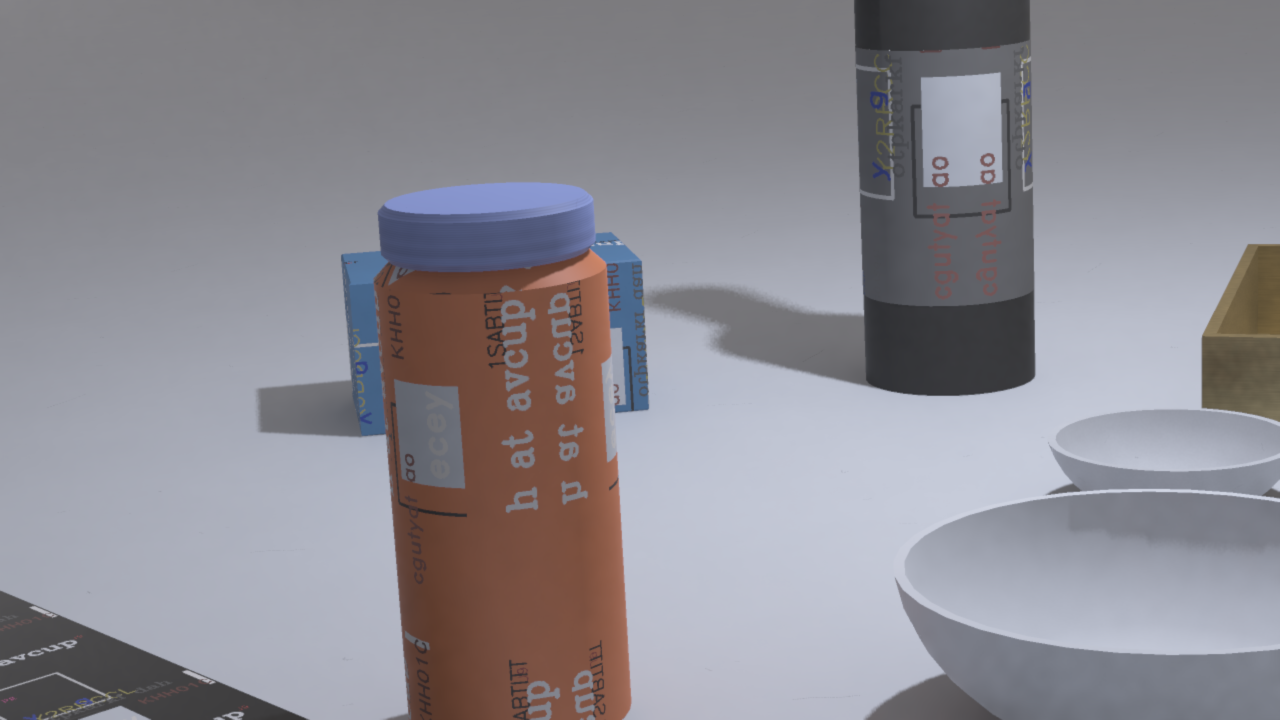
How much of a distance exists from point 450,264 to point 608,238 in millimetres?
455

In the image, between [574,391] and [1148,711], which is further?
[574,391]

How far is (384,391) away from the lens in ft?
1.980

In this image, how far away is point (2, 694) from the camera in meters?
0.657

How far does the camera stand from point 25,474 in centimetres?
93.8

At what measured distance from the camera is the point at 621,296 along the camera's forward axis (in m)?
0.975

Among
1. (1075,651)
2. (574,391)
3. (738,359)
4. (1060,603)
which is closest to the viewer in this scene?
(1075,651)

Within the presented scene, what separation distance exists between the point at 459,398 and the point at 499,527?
0.117 ft

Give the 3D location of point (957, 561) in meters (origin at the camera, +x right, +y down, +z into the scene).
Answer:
(0.091, 0.058, 0.651)

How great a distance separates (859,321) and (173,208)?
0.697 m

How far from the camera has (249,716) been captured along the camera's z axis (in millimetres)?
629

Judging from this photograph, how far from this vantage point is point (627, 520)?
82.7 centimetres

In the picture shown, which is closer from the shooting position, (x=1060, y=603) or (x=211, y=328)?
(x=1060, y=603)

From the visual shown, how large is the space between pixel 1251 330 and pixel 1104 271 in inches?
8.65

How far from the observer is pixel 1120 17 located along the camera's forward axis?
9.435ft

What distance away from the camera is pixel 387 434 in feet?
1.991

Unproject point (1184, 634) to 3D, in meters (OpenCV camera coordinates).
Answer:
(0.157, 0.079, 0.654)

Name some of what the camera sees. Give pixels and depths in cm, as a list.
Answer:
- bowl (1169, 449): 83.7 cm
